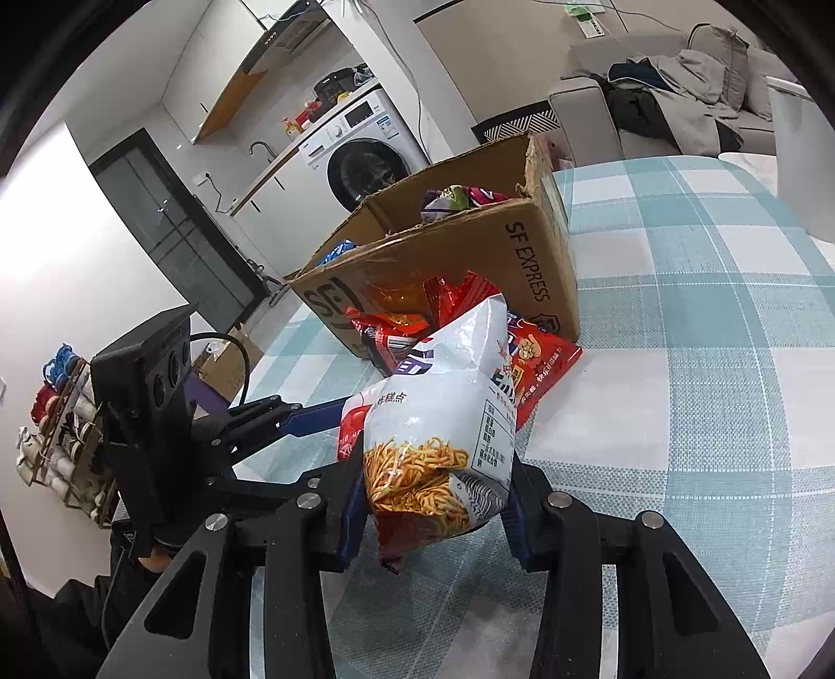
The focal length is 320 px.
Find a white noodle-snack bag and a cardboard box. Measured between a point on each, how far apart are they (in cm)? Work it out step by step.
White noodle-snack bag: at (442, 420), depth: about 8.9 cm
Cardboard box: at (514, 241), depth: about 14.6 cm
Gap across the image: about 8.4 cm
Depth gap = 14.6 - 8.9 = 5.7 cm
Straight-line distance = sqrt(gap across the image^2 + depth gap^2) = sqrt(8.4^2 + 5.7^2) = 10.2 cm
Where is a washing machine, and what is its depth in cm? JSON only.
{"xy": [366, 149], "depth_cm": 128.5}
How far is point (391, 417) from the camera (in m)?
0.096
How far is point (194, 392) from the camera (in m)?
1.175
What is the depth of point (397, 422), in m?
0.093
